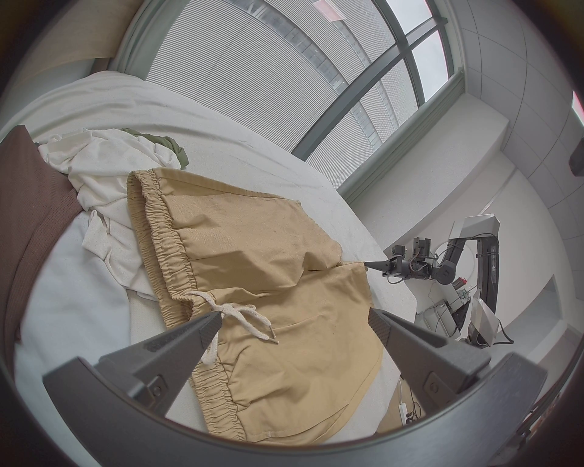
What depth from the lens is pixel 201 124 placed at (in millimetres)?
461

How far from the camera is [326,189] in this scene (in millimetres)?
1092

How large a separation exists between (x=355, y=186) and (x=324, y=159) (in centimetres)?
58.0

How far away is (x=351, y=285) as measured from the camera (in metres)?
0.380

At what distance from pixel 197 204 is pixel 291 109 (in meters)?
1.304

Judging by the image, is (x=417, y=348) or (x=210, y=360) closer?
(x=417, y=348)

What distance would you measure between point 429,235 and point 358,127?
189.3cm

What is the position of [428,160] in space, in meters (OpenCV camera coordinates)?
(1.730, -0.923, 1.478)

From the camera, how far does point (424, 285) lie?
6.316ft

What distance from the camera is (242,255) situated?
0.586 feet

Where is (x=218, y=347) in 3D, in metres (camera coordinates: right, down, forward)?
(-0.070, 0.109, 0.122)

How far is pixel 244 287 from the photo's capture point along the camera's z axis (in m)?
0.182

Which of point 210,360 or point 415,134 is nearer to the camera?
point 210,360

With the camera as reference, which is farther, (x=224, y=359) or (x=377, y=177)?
(x=377, y=177)

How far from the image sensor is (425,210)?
153.0 cm

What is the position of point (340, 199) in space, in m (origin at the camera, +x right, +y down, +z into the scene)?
(0.408, -0.283, 1.254)

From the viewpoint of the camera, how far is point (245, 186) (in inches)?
15.08

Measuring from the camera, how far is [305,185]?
2.531 ft

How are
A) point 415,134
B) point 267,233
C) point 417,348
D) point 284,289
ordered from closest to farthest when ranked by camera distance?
point 417,348 → point 284,289 → point 267,233 → point 415,134

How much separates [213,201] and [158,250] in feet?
0.503

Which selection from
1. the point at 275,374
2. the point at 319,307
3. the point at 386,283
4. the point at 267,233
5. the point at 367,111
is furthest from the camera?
the point at 367,111

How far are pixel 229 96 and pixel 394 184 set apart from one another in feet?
6.613

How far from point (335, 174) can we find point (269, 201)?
1530 millimetres
